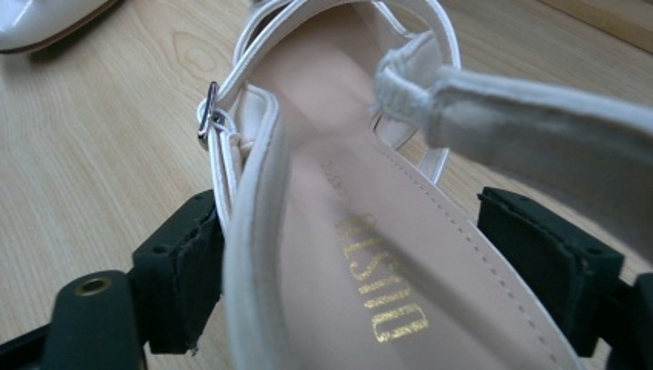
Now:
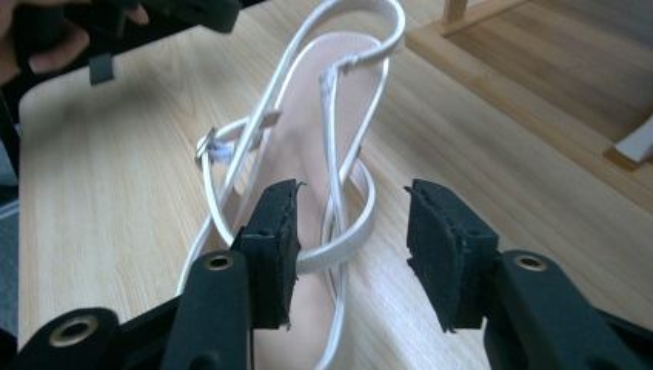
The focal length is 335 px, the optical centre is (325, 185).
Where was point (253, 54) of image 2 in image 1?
out of view
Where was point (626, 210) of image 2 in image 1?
out of view
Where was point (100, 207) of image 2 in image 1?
out of view
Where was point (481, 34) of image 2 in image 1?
out of view
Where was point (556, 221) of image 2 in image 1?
out of view
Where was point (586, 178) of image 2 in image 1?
out of view
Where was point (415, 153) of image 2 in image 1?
out of view
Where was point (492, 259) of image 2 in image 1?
on the gripper
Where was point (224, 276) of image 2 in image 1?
on the gripper
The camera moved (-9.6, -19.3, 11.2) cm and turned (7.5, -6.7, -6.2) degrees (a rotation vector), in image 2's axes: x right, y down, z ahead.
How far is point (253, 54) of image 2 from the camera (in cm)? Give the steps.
Match in image 1: out of view, so can't triangulate
Estimated depth: about 30.2 cm
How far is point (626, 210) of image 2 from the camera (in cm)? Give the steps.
Match in image 1: out of view, so can't triangulate
Estimated depth: about 17.4 cm
